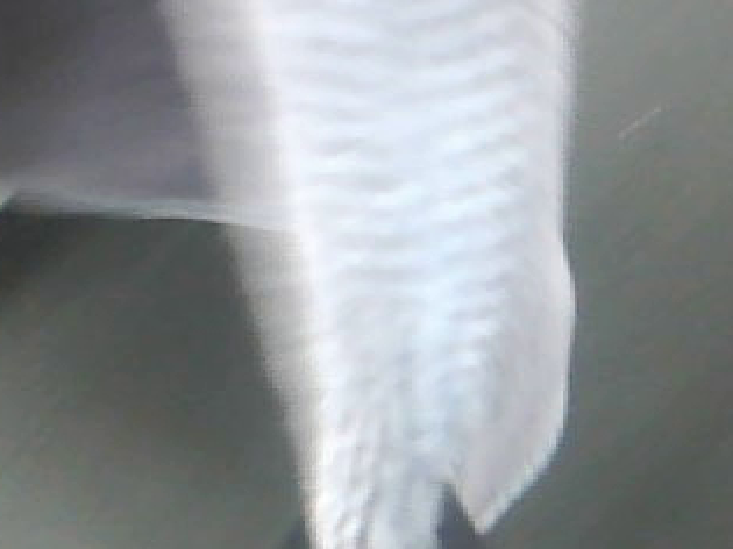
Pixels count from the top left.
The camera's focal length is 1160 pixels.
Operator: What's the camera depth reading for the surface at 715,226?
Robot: approximately 415 millimeters
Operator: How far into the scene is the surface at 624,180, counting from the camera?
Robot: approximately 431 millimeters
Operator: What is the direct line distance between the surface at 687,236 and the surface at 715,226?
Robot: approximately 11 millimeters
